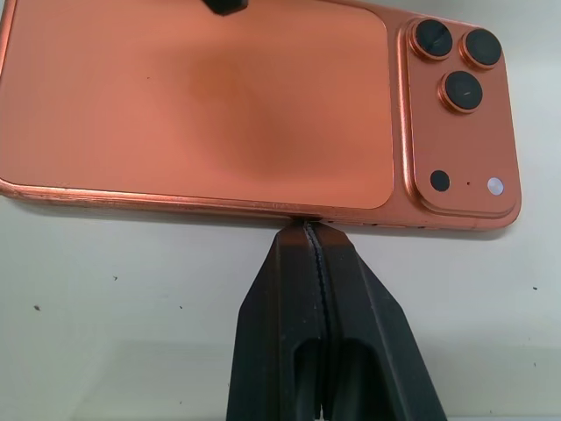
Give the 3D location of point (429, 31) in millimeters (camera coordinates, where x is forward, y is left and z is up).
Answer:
(110, -49, 58)

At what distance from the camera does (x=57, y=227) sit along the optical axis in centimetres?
8.9

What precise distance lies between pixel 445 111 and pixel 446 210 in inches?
1.26

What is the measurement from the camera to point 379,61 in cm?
10.7

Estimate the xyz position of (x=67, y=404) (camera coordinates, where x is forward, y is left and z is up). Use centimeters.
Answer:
(8.3, 5.0, -4.7)

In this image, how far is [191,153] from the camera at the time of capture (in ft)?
0.290

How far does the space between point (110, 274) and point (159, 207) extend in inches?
0.96

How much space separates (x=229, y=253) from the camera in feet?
0.311

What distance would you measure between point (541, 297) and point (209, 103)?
0.121 metres

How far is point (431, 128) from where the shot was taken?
0.104 metres

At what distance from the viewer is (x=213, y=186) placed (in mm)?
87

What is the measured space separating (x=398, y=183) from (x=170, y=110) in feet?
0.216

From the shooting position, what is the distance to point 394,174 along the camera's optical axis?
9.9 centimetres

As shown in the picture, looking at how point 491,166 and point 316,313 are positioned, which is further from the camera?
point 491,166

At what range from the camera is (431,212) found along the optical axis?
0.100 m

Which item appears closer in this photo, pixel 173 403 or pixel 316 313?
pixel 316 313

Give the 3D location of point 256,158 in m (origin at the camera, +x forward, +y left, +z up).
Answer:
(0.091, 0.005, 0.014)

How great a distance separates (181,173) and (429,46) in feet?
0.285

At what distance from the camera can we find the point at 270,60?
0.099 metres

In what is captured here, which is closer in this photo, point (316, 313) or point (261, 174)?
point (316, 313)

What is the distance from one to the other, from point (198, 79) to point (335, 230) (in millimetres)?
55
